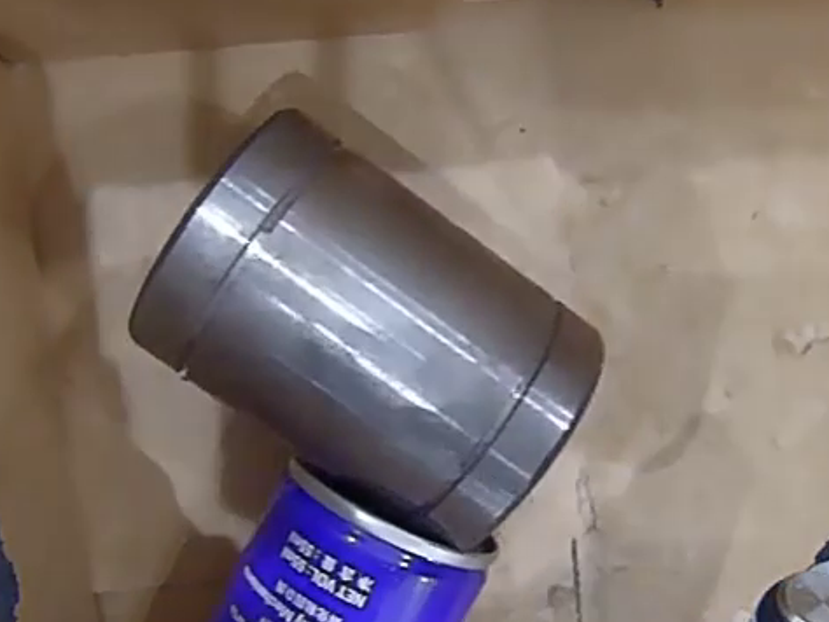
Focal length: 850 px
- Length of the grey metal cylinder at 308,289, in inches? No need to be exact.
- 3 inches
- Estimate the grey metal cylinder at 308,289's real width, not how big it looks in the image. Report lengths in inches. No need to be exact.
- 2 inches
